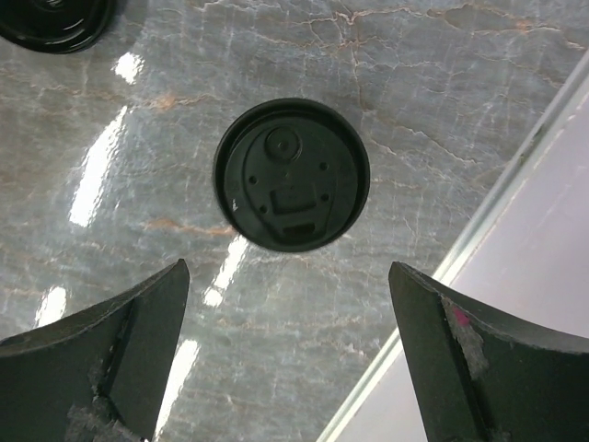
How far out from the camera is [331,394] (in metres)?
0.37

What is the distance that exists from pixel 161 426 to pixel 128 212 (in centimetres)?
24.2

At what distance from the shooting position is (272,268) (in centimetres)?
32.2

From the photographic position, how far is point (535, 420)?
2.52 inches

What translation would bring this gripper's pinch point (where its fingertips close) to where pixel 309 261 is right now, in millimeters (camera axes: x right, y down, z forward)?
(17, 14, 171)

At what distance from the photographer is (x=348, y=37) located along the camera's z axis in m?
0.26

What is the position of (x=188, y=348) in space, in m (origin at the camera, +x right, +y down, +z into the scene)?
(-0.103, 0.124, 0.352)

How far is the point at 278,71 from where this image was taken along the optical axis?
0.884ft

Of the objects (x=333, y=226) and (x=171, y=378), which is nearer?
(x=333, y=226)

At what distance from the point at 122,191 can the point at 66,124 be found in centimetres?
6.6

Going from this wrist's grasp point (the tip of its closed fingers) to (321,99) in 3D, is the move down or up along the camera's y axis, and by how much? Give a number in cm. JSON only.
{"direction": "up", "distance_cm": 11.4}

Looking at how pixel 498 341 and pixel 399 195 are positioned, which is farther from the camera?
pixel 399 195

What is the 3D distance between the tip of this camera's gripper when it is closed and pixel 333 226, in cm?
5.9

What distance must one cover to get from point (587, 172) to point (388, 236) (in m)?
0.15

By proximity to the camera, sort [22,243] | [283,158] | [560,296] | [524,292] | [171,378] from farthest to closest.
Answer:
1. [171,378]
2. [22,243]
3. [524,292]
4. [560,296]
5. [283,158]

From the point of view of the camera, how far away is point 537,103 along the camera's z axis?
0.28 m

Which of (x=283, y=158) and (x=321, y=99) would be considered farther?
(x=321, y=99)

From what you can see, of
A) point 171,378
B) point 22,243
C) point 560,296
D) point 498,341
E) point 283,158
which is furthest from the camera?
point 171,378

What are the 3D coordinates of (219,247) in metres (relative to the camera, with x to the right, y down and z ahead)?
(-0.064, 0.022, 0.316)

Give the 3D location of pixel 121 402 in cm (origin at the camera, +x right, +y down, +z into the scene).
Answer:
(-4.4, 4.7, 9.2)

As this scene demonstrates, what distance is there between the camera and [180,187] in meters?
0.30

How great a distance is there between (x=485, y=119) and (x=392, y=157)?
0.251ft

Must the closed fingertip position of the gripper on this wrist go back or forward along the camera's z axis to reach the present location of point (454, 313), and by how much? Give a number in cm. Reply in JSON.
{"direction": "back", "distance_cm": 5.7}

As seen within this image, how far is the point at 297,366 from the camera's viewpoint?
1.171 feet

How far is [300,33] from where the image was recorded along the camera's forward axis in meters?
0.26

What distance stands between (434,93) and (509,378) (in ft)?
0.82

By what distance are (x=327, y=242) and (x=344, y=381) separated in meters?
0.22
